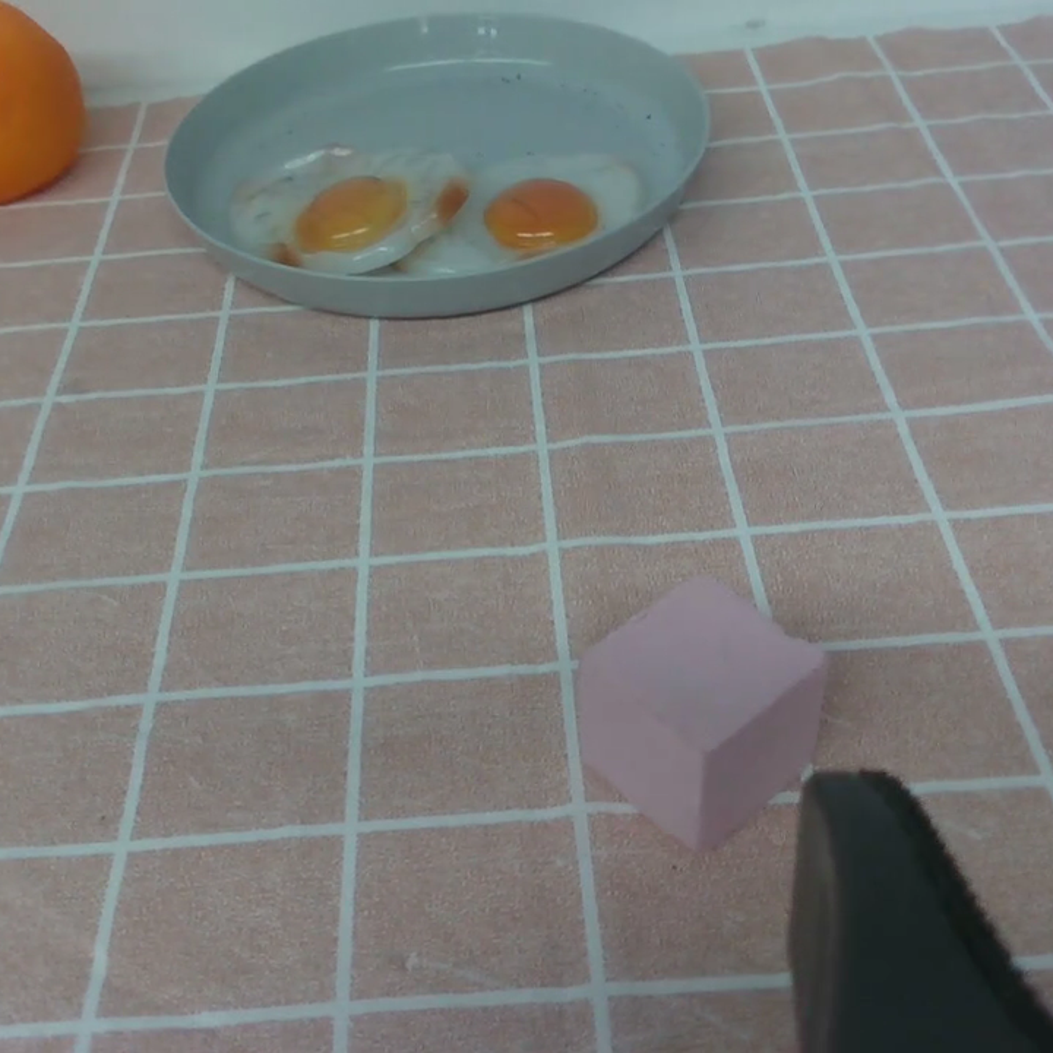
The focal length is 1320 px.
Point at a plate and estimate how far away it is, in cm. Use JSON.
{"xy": [493, 89], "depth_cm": 50.3}
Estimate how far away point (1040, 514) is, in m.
0.321
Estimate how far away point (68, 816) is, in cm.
28.2
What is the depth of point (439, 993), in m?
0.245
